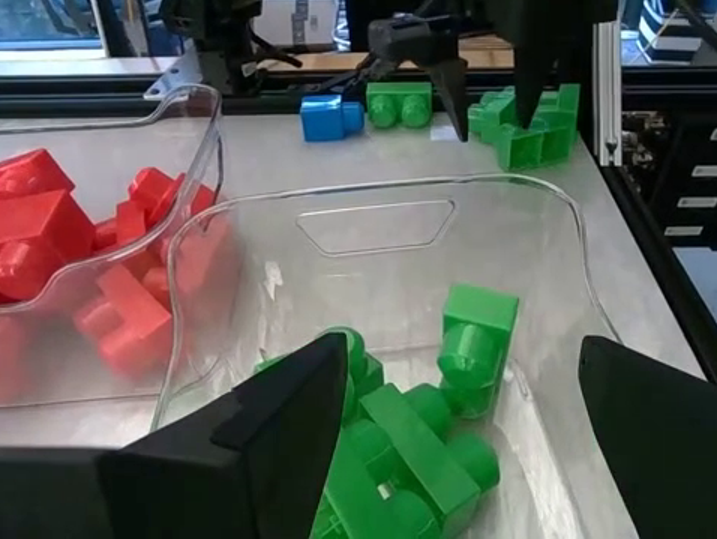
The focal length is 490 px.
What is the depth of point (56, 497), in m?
0.036
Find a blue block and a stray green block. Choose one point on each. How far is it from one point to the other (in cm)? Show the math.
Blue block: at (332, 117), depth ≈ 45.6 cm
Stray green block: at (398, 101), depth ≈ 47.4 cm
Difference across the image ≈ 6.5 cm
Depth difference = 47.4 - 45.6 = 1.8 cm
Straight-line distance = √(difference across the image² + depth difference²) = √(6.5² + 1.8²) = 6.7 cm
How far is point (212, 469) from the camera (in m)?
0.054
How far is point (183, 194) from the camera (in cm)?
22.0
